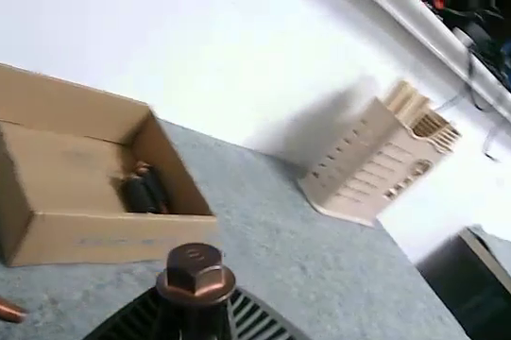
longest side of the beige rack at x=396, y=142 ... 224 millimetres.
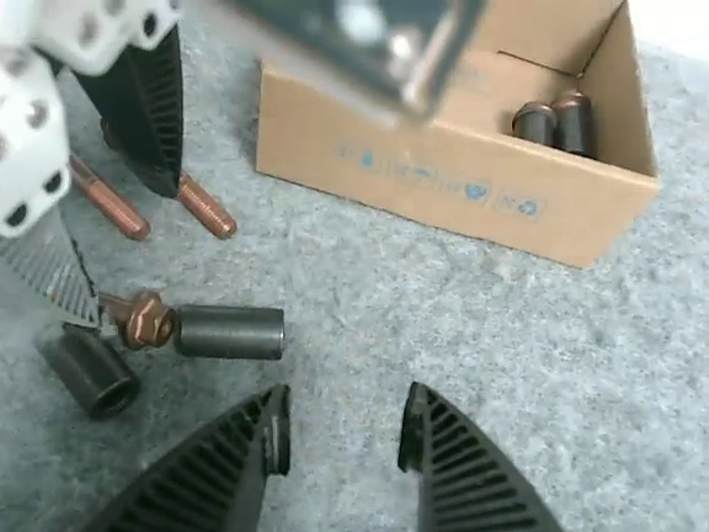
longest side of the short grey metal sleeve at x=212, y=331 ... 34 millimetres.
